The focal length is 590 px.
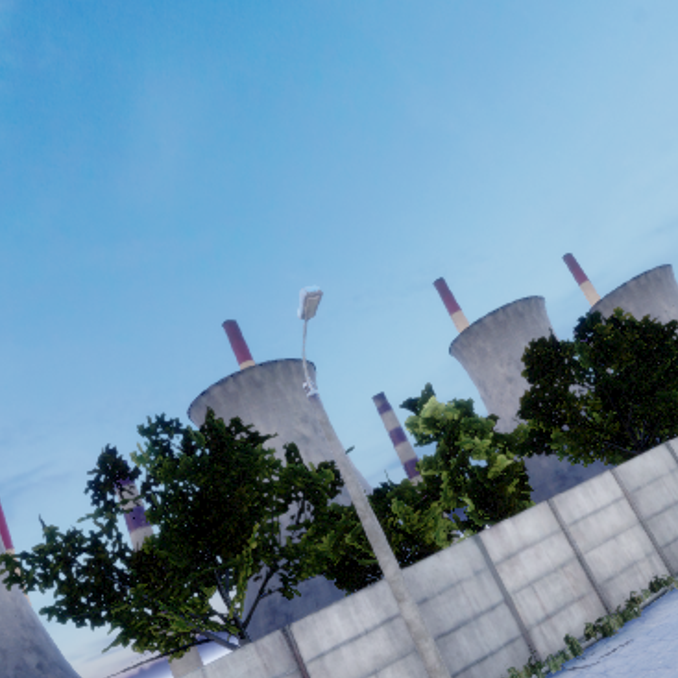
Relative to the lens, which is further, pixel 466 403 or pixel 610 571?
pixel 466 403

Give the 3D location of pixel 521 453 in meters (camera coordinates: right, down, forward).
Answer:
(8.89, 5.70, 27.49)

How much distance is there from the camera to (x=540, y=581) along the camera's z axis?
15553 millimetres

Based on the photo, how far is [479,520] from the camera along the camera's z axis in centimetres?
1717

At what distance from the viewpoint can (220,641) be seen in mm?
16259

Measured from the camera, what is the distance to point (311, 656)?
12934 millimetres

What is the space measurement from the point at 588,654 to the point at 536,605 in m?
2.00

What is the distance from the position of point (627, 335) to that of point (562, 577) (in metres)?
10.7

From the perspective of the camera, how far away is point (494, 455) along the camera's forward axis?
18.2m

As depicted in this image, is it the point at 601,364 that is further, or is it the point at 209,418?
the point at 601,364

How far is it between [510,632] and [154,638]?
10353 millimetres

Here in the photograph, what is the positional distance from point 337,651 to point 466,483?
787cm

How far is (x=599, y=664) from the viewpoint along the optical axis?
12.3 m

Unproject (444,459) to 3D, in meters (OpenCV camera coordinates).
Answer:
(3.57, 4.14, 19.16)

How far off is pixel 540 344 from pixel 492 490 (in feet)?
36.1

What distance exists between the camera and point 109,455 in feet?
57.4

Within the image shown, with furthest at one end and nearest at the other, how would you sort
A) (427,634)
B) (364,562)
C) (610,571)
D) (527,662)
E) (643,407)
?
(643,407) → (364,562) → (610,571) → (527,662) → (427,634)

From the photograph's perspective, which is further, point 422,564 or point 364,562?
point 364,562

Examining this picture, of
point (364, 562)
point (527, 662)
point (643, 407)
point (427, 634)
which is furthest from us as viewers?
point (643, 407)

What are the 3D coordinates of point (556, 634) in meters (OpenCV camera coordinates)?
(5.95, 8.10, 14.87)

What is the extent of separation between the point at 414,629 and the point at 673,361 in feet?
59.5

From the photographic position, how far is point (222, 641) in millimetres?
16271

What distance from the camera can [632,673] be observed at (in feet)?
35.5
